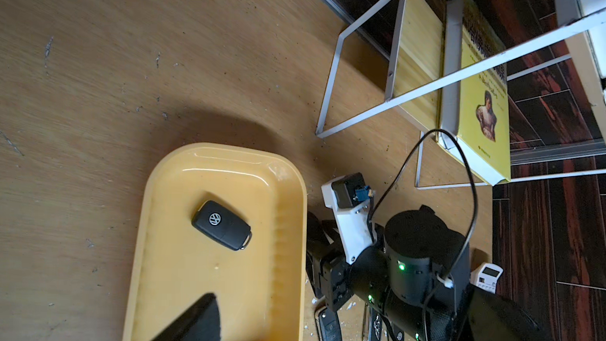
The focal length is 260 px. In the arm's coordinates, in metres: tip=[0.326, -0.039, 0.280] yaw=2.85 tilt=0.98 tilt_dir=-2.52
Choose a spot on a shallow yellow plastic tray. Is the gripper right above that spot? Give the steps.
Shallow yellow plastic tray: at (184, 266)
Going straight down, the gripper lands at: (342, 304)
Error right in the picture: about 0.009 m, ignoring height (the point only appears left of the landing spot because of the viewpoint)
Error up in the picture: about -0.015 m, ignoring height (the point only appears above the landing spot because of the viewpoint)
Picture right, in the arm's axes = (cos(yaw), sin(yaw)) = (cos(2.85), sin(2.85)) = (-0.958, 0.287)
Picture up, in the arm's axes = (-sin(yaw), cos(yaw)) = (-0.287, -0.958)
Move = error right * picture right + error up * picture up = 0.009 * (-0.958, 0.287) + (-0.015) * (-0.287, -0.958) = (-0.004, 0.017) m
Goal = tip + move = (0.326, -0.039) + (-0.004, 0.017) = (0.322, -0.022) m
Length of the move = sqrt((-0.004)^2 + 0.017^2) = 0.017 m
Lined up (within 0.02 m)? 0.017 < 0.02, so yes
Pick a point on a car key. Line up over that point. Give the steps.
Car key: at (215, 220)
Going straight down, the gripper lands at: (342, 304)
Error right in the picture: about 0.030 m, ignoring height (the point only appears left of the landing spot because of the viewpoint)
Error up in the picture: about 0.032 m
Picture right, in the arm's axes = (cos(yaw), sin(yaw)) = (cos(2.85), sin(2.85)) = (-0.958, 0.287)
Picture up, in the arm's axes = (-sin(yaw), cos(yaw)) = (-0.287, -0.958)
Move = error right * picture right + error up * picture up = 0.030 * (-0.958, 0.287) + 0.032 * (-0.287, -0.958) = (-0.038, -0.022) m
Goal = tip + move = (0.326, -0.039) + (-0.038, -0.022) = (0.288, -0.061) m
Length of the move = sqrt((-0.038)^2 + (-0.022)^2) = 0.044 m
Lined up before the move (within 0.02 m)? 0.044 >= 0.02, so no
